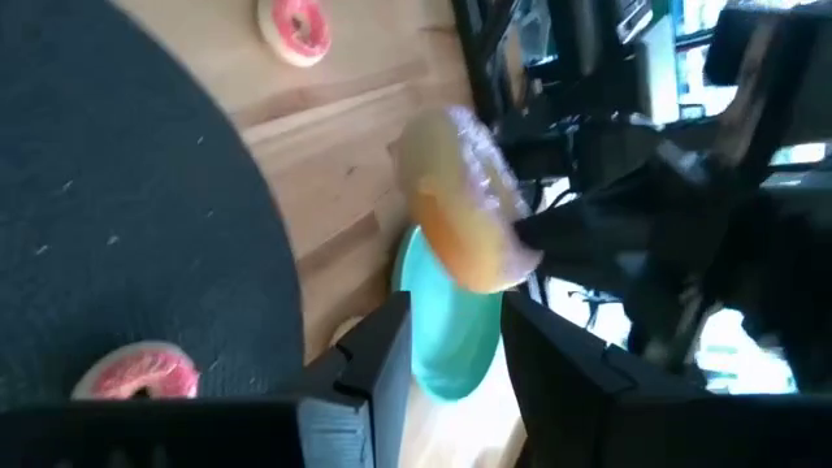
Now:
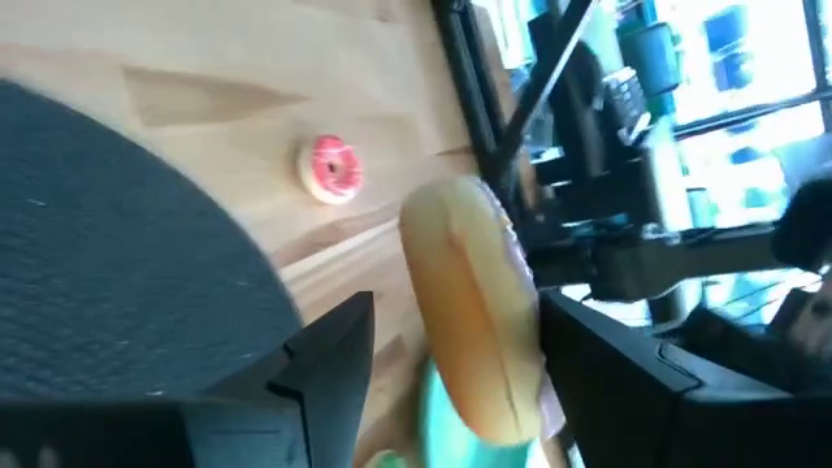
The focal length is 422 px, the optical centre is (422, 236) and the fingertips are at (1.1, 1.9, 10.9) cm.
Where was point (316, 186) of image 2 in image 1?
[279, 43]
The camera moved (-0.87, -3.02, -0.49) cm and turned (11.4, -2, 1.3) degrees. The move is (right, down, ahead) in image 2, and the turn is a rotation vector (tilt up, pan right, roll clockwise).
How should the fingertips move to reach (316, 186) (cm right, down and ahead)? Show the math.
Match in image 1: (279, 43)
Lens distortion: small
With the camera's turn undone = (279, 43) rotated by (-11.4, 2, -1.3) degrees = (301, 141)
Shift in y = 141 − 186 = -45 px
Pixels from centre = 141 − 236 = -95 px
Depth = (focal length × move down − pixels from centre × move ahead) / shift = (422 × (-3.02) − (-95) × (-0.49)) / (-45) = (-1274.44 − 46.55) / (-45) = -1320.99 / (-45) = 29.4 cm
Right of the camera = (x − centre x) × depth / focal length = (316 − 422) × 29.4 / 422 = -7.4 cm
Down from the camera = (y − centre y) × depth / focal length = (186 − 236) × 29.4 / 422 = -3.5 cm
Offset = (right, down, depth) − fingertips = (-7.4, -3.5, 29.4) − (1.1, 1.9, 10.9) = (-8.5, -5.4, 18.5) cm
Would closing now pinch that exact spot? no
